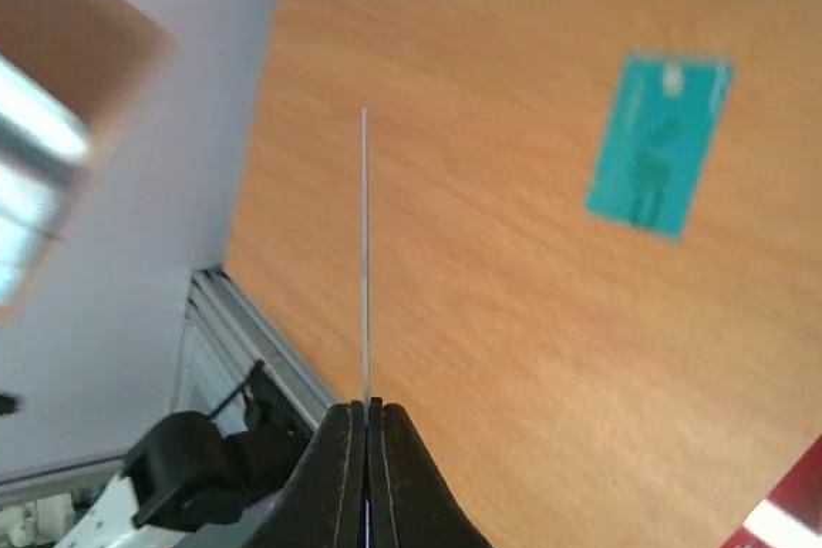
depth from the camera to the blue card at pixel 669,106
275 millimetres, roughly.

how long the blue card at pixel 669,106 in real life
It comes to about 85 millimetres.

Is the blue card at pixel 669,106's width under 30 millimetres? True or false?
False.

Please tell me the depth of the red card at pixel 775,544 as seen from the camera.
238 millimetres or so.

